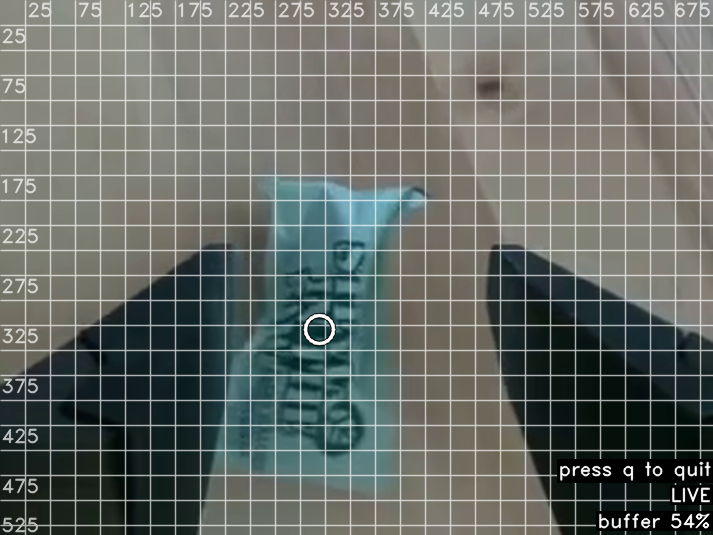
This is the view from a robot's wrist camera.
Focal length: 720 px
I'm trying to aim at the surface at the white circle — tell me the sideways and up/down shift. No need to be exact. 1 centimetre to the left; 1 centimetre down
